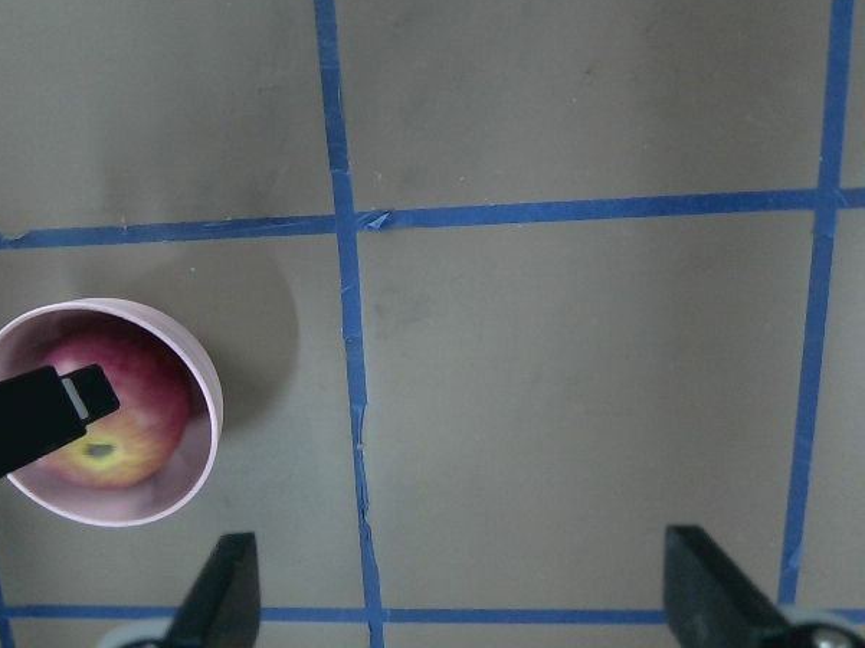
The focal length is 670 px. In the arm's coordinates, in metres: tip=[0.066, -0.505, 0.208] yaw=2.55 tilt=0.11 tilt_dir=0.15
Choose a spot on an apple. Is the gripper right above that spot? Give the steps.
Apple: pixel (124, 447)
Spot straight below the gripper: (463, 347)
Gap right in the picture ≈ -0.157 m
Gap up in the picture ≈ -0.031 m
Picture right, in the arm's axes = (cos(yaw), sin(yaw)) = (cos(2.55), sin(2.55)) = (-0.830, 0.558)
Picture up, in the arm's axes = (-sin(yaw), cos(yaw)) = (-0.558, -0.830)
Move = gap right * picture right + gap up * picture up = -0.157 * (-0.830, 0.558) + (-0.031) * (-0.558, -0.830) = (0.148, -0.062) m
Goal = tip + move = (0.066, -0.505) + (0.148, -0.062) = (0.214, -0.567) m
Distance to move = sqrt(0.148^2 + (-0.062)^2) = 0.160 m
Lined up (within 0.02 m)? 0.160 >= 0.02, so no
